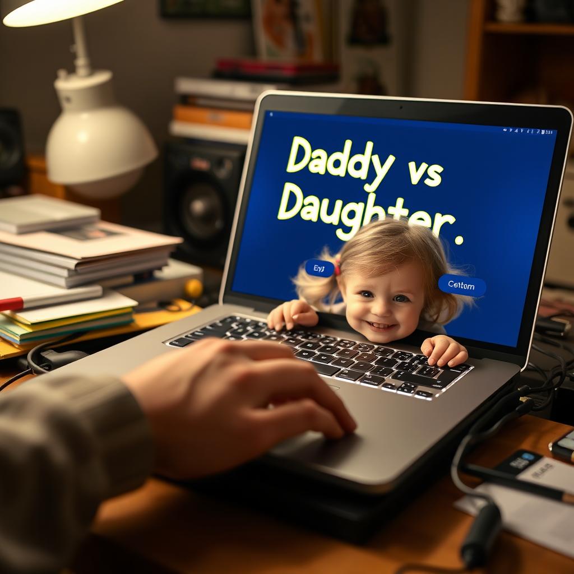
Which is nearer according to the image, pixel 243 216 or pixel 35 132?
pixel 243 216

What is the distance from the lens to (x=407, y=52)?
101 inches

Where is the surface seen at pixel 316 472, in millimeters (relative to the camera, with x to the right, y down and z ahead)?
(22, 133, 503)

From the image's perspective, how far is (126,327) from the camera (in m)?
0.89

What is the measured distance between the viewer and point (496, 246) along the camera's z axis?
2.35 feet

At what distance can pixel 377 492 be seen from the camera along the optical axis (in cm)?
48

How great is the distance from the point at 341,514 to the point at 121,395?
0.17 m

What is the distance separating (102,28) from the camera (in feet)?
5.50

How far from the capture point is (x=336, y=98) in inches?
32.7

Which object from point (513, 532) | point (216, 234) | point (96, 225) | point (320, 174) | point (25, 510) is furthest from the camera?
point (216, 234)

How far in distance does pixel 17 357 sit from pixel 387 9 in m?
2.00

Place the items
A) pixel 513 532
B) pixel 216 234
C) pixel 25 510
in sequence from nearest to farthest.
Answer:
pixel 25 510 → pixel 513 532 → pixel 216 234

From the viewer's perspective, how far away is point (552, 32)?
196cm

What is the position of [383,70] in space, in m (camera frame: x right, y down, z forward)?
(0.34, -0.76, 2.46)

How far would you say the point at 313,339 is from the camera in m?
0.76

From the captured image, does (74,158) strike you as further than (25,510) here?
Yes

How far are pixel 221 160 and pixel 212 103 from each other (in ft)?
0.84

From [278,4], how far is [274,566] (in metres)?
1.86

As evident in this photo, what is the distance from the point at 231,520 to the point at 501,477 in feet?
0.69

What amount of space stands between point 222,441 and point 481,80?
1834mm

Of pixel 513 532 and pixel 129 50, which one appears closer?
pixel 513 532

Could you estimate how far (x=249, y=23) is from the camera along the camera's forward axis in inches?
80.4

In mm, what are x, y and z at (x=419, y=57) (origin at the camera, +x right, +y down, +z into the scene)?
(486, -841, 2572)
